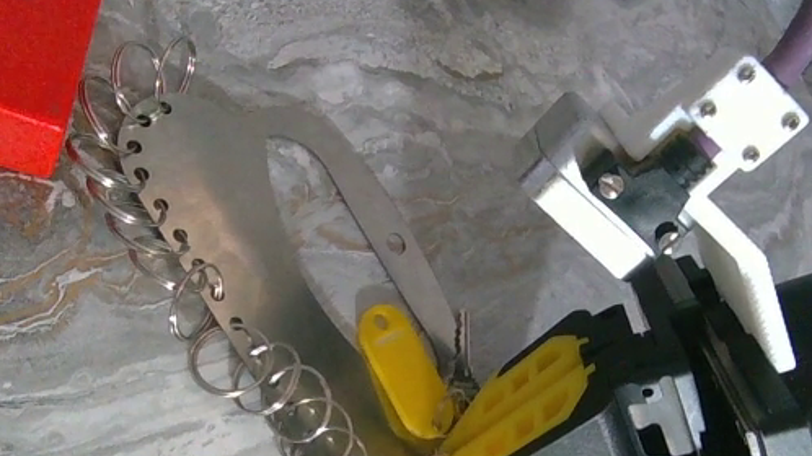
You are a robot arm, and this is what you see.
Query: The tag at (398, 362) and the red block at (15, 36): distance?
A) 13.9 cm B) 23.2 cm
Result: A
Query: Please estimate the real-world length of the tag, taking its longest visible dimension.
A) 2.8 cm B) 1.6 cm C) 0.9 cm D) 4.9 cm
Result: D
